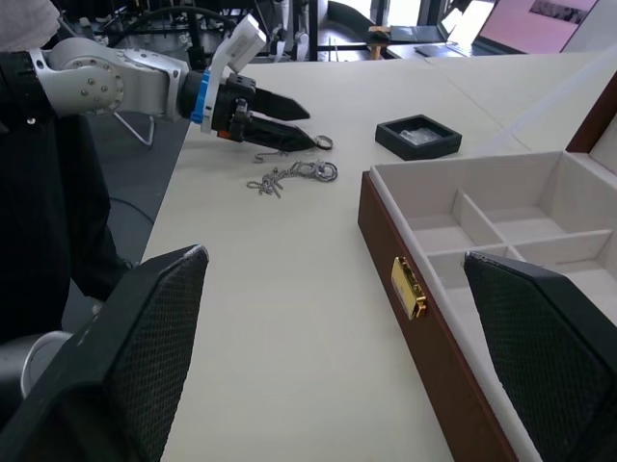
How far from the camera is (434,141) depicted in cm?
39.8

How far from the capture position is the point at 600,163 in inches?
11.65

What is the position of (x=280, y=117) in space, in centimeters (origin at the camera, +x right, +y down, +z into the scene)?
(-3.4, -13.4, 44.3)

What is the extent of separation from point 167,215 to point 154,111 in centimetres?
13.0

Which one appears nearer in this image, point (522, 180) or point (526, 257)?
point (526, 257)

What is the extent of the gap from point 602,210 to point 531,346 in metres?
0.26

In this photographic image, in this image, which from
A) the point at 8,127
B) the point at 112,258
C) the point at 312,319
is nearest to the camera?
the point at 312,319

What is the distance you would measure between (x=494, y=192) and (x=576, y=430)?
0.895ft

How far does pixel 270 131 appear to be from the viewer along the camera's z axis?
0.39 meters

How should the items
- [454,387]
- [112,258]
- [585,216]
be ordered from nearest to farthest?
[454,387], [585,216], [112,258]

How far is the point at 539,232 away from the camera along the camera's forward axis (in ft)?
1.00

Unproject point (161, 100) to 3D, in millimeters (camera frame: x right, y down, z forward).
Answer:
(-151, -134, 382)

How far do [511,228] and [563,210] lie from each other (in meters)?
0.04

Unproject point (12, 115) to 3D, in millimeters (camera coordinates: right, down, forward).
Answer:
(-268, -105, 336)

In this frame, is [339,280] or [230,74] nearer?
[339,280]

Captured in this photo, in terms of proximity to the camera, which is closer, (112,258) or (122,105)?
(122,105)

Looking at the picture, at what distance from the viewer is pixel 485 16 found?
1.20 metres

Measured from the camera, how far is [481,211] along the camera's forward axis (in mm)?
312

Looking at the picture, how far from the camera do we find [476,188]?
30.3 centimetres

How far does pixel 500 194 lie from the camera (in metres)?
0.31

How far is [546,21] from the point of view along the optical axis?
3.329 feet

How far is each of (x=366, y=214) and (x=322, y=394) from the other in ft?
0.45

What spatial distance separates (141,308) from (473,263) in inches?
3.18
